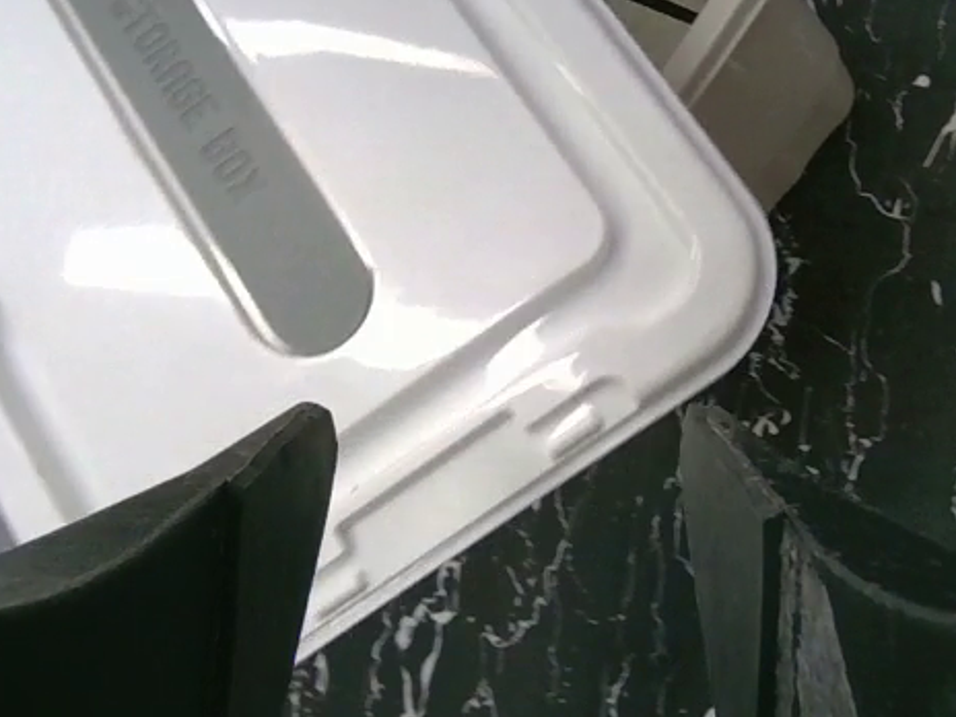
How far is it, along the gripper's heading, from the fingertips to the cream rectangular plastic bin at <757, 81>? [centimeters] Approximately 19 cm.
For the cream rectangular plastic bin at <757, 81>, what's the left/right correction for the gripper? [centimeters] Probably 9 cm right.
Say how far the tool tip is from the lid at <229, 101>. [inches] Estimated at 6 in.
